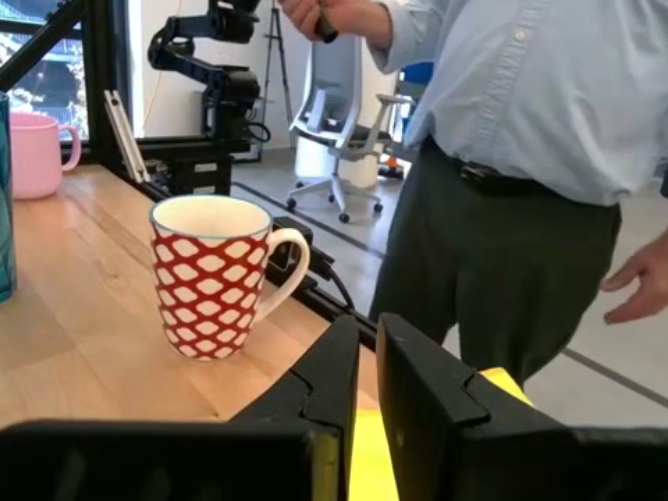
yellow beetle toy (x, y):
Yellow beetle toy not found.
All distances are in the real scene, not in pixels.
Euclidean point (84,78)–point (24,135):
7 in.
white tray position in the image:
Not in frame.
